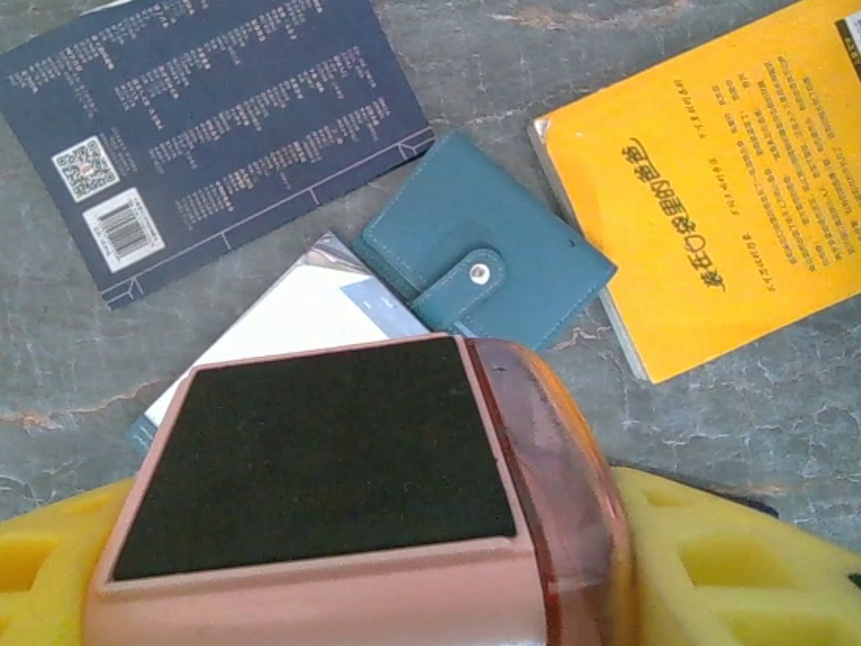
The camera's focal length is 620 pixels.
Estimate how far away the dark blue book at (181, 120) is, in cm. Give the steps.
True span ≈ 18.2 cm
Opposite edges: (47, 187), (379, 22)
Span in pixels = √((379 - 47)² + (187 - 22)²) = 371 px
Depth = focal length · true span / span in pixels = 620 · 18.2 / 371 = 30.4 cm
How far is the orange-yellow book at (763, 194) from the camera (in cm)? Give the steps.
True span ≈ 14.2 cm
Opposite edges: (698, 47), (815, 312)
Span in pixels = √((815 - 698)² + (312 - 47)²) = 290 px
Depth = focal length · true span / span in pixels = 620 · 14.2 / 290 = 30.4 cm
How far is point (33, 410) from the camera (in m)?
0.315
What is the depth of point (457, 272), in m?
0.292
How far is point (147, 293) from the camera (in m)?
0.307
